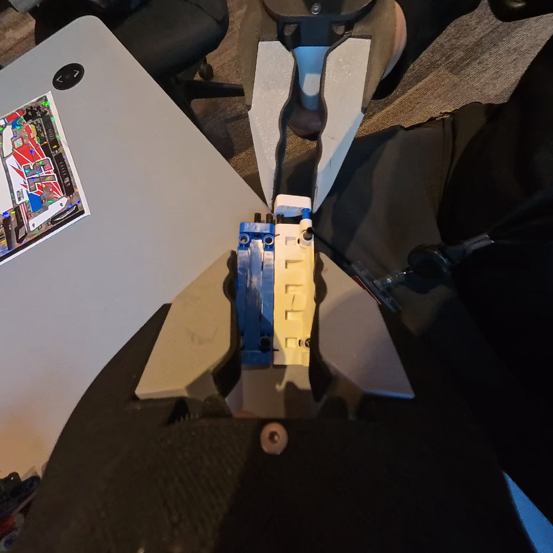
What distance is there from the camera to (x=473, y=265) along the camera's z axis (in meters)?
0.198

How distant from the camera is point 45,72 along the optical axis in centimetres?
24.0

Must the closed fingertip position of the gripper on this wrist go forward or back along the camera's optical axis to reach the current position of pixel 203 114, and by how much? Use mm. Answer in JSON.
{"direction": "forward", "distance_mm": 940}

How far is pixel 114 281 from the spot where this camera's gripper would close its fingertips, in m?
0.121

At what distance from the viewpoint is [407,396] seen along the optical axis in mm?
62

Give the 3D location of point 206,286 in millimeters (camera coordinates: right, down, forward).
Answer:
(-31, 4, 102)

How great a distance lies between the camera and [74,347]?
0.161m

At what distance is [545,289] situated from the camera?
0.503 ft

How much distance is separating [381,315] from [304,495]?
6.2cm

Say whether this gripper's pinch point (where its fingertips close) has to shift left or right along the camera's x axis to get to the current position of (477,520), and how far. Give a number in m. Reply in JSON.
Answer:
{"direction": "right", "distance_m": 0.035}

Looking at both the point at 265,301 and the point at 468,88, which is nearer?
the point at 265,301

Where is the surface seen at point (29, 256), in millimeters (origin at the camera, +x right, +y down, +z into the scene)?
(-197, -16, 185)

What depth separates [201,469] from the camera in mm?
45

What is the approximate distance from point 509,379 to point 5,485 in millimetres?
351

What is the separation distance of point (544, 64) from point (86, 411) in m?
0.321

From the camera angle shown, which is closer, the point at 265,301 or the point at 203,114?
the point at 265,301

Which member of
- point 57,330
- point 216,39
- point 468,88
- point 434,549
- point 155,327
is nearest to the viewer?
point 434,549

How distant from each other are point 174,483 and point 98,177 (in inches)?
9.29

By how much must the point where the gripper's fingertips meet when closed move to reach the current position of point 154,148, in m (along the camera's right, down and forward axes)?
(-0.103, -0.094, 0.044)

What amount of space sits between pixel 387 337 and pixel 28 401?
227mm

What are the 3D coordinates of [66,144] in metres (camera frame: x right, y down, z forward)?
(-0.192, -0.121, 0.211)

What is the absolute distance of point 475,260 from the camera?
0.194m

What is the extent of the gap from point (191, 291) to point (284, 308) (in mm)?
59

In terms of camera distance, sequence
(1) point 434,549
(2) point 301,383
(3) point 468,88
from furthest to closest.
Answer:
(3) point 468,88 > (2) point 301,383 > (1) point 434,549

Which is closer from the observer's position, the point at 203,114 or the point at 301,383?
the point at 301,383

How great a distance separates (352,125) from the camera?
14.1cm

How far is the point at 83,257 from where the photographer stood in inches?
7.03
